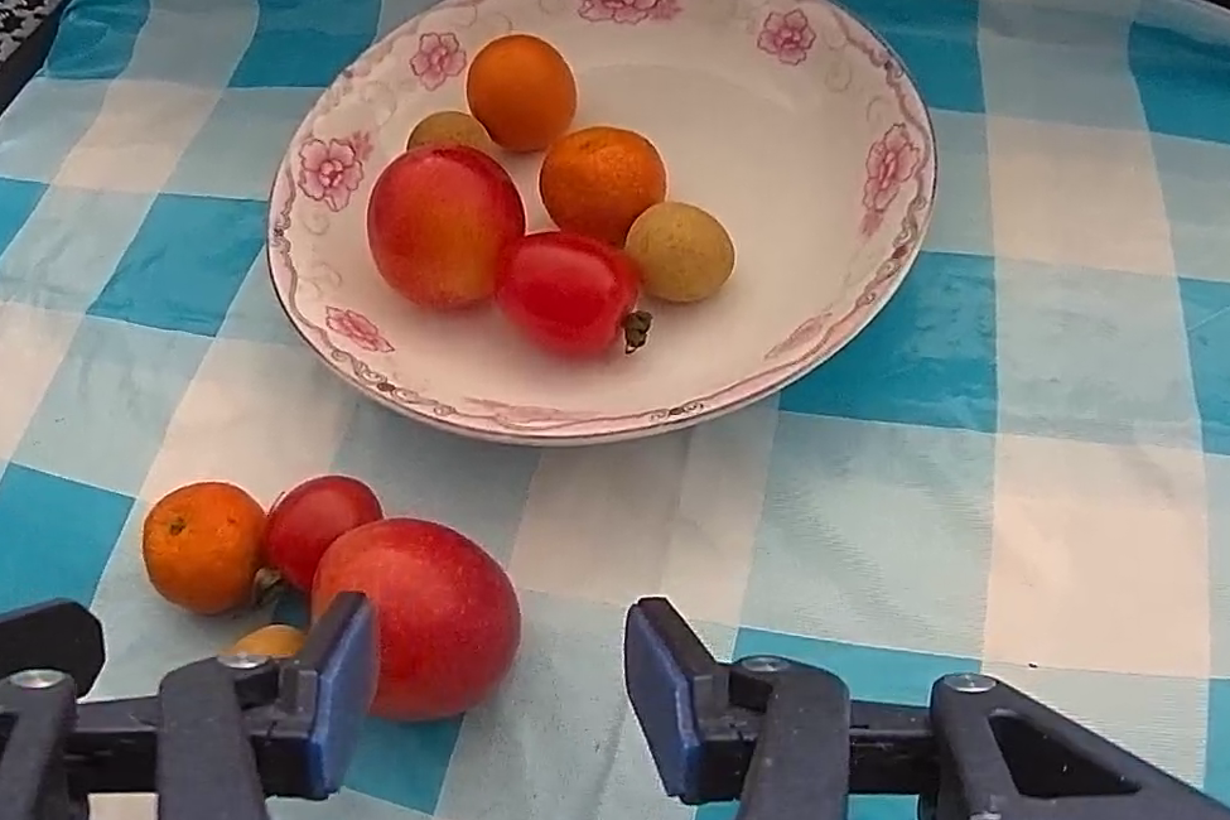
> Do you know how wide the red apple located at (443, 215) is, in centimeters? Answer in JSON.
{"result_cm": 3.9}
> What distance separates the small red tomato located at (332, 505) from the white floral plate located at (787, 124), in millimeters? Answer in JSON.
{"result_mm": 172}
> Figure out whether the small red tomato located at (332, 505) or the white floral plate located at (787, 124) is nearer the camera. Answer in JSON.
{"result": "small red tomato"}
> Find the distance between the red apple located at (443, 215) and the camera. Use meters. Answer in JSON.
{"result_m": 0.235}
